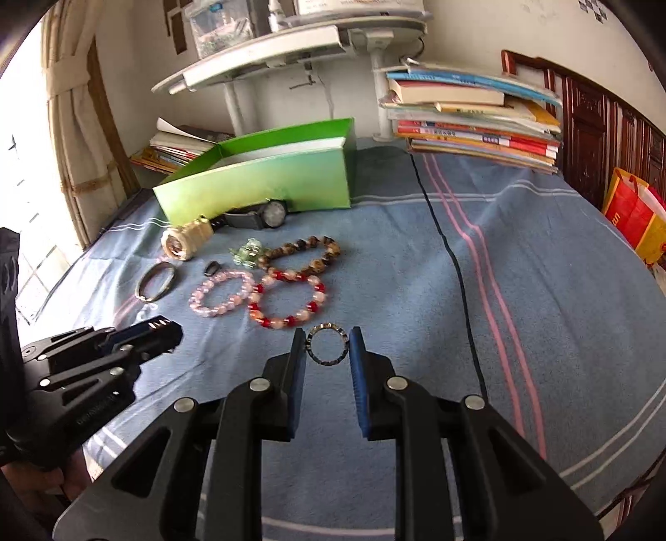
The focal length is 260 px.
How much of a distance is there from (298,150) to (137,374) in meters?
0.415

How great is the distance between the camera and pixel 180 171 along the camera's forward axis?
0.340 meters

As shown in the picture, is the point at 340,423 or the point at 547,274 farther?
the point at 547,274

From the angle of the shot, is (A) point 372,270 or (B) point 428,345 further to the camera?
(A) point 372,270

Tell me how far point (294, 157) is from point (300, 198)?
0.161 feet

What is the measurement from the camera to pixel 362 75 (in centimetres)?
46.1

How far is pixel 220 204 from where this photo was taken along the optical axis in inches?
11.77

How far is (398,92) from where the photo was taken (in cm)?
30.1

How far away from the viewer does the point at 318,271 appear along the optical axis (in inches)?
8.33

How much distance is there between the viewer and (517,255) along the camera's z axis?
188 millimetres

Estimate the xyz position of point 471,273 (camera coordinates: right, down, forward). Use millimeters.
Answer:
(110, 2, 178)

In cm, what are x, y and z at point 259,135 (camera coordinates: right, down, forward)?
(-13.0, -25.1, 41.8)

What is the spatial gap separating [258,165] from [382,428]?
270 mm

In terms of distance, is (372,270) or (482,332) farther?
(372,270)

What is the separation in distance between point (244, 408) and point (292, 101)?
0.656 meters

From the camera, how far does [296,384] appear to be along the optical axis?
0.261 ft

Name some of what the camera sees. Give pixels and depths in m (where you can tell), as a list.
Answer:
- green box (267, 179): 0.269 m
- thin ring (326, 344)
- blue striped cloth (520, 258): 0.184 m

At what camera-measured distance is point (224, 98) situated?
1.714ft
